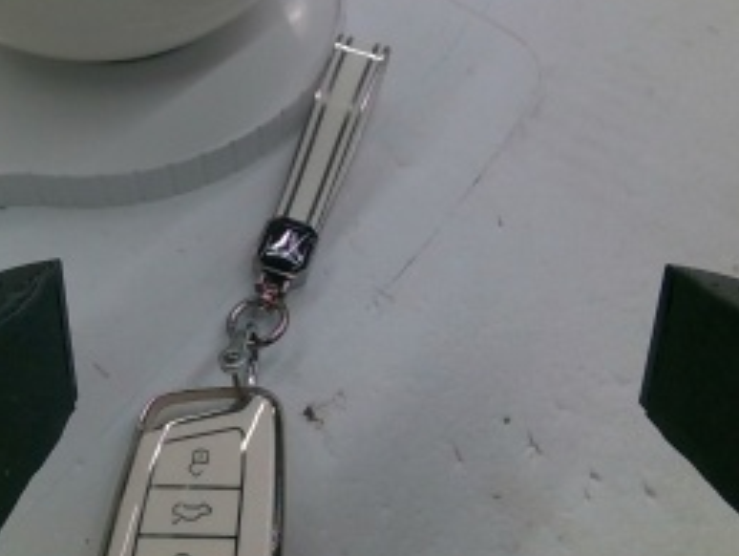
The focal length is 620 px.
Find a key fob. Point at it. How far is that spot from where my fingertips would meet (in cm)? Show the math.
Where the fingertips would meet: pixel (352, 289), depth ~ 11.2 cm
Key fob: pixel (196, 534), depth ~ 13.1 cm
Ahead = object depth - fingertip depth = 13.1 - 11.2 = 1.9 cm
Right of the fingertips ~ -3.1 cm
Down from the fingertips ~ 5.3 cm
Straight-line distance = sqrt(ahead**2 + right**2 + down**2) = sqrt(1.9**2 + (-3.1)**2 + 5.3**2) = 6.4 cm
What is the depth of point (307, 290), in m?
0.18
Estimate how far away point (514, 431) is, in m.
0.16
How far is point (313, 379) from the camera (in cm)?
16.6
